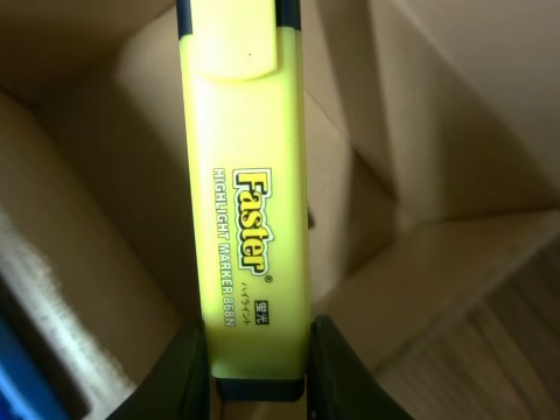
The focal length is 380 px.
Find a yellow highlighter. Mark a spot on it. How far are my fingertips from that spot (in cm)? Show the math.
Where the fingertips would meet: pixel (253, 347), depth ≈ 9.5 cm
Yellow highlighter: pixel (240, 35), depth ≈ 7.0 cm
Forward = object depth - fingertip depth = 7.0 - 9.5 = -2.5 cm
Right of the fingertips ≈ -0.2 cm
Down from the fingertips ≈ -6.7 cm
Total distance = √(forward² + right² + down²) = √((-2.5)² + (-0.2)² + (-6.7)²) = 7.2 cm
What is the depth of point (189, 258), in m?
0.202
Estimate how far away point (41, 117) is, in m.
0.207
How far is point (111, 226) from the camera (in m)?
0.201
